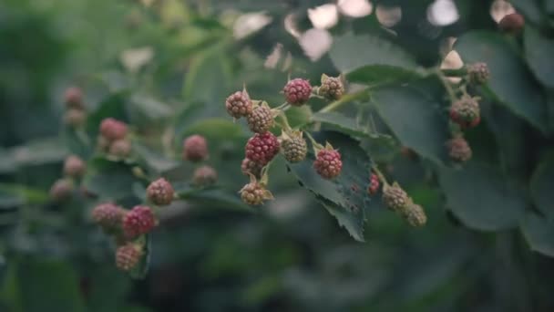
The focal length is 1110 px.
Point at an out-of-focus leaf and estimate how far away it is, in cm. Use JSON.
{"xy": [506, 75], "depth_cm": 60.8}
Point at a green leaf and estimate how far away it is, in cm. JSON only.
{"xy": [343, 186], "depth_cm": 52.9}
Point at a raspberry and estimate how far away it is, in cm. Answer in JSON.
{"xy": [261, 148], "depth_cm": 51.1}
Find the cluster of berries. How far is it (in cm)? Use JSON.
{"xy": [287, 138], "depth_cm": 51.8}
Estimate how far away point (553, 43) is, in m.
0.623
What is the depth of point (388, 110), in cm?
57.8
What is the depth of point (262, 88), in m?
0.769
